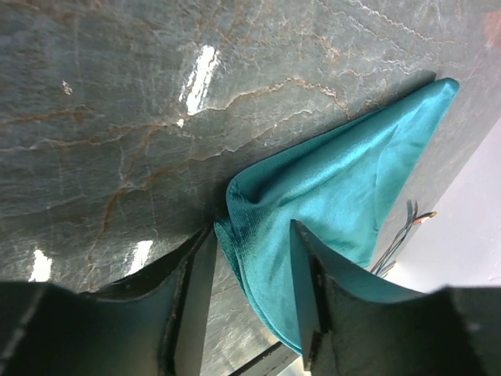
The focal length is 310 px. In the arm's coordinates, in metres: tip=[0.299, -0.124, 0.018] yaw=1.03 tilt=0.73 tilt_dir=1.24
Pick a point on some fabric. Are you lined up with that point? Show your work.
Fabric: pixel (338, 182)
Spot straight below the gripper: (249, 226)
Offset right in the picture ≈ 0.081 m
Offset up in the picture ≈ -0.021 m, ignoring height (the point only appears above the landing spot because of the viewpoint)
Picture right, in the arm's axes = (cos(yaw), sin(yaw)) = (cos(1.03), sin(1.03)) = (0.515, 0.857)
Picture up, in the arm's axes = (-sin(yaw), cos(yaw)) = (-0.857, 0.515)
Move = offset right × picture right + offset up × picture up = 0.081 × (0.515, 0.857) + (-0.021) × (-0.857, 0.515) = (0.060, 0.059) m
Target = tip + move = (0.299, -0.124) + (0.060, 0.059) = (0.359, -0.065) m
Distance to move = √(0.060² + 0.059²) = 0.084 m
Lined up (within 0.02 m)? 0.084 ≥ 0.02, so no
